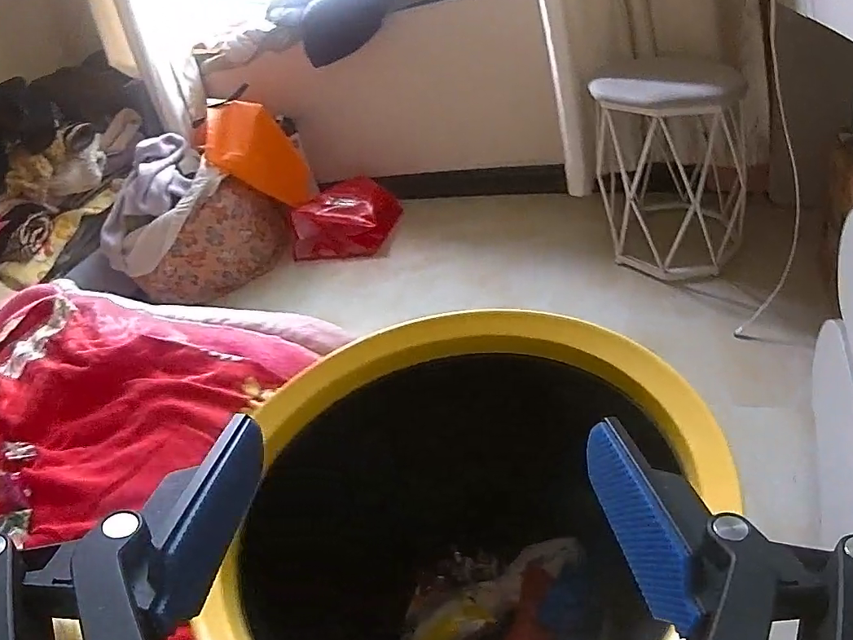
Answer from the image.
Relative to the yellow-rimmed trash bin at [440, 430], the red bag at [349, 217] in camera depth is farther.
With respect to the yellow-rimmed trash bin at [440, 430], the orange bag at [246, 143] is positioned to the left in the frame.
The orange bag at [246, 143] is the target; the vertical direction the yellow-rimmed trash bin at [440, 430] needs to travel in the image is up.
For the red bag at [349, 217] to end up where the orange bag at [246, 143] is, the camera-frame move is 330 mm left, 235 mm up and 71 mm back.
